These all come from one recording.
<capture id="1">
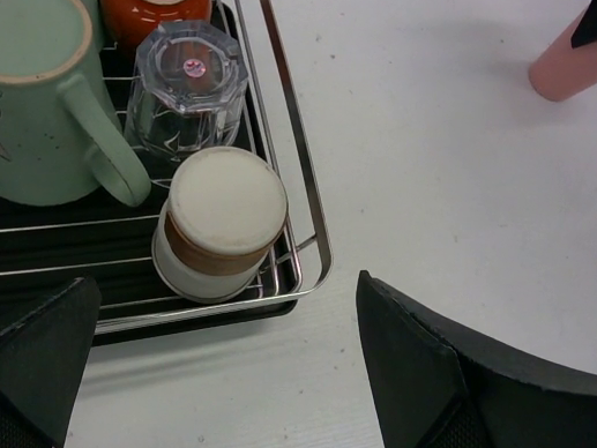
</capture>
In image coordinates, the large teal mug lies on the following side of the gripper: left.
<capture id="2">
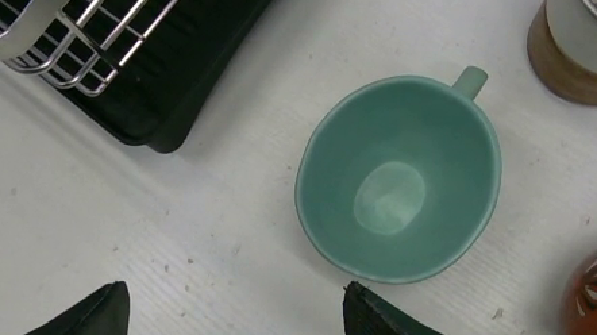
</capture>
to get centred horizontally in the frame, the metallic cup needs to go left.
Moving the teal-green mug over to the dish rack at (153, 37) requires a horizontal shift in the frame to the left.
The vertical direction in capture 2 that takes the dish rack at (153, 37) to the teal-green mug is down.
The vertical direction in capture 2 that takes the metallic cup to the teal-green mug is down.
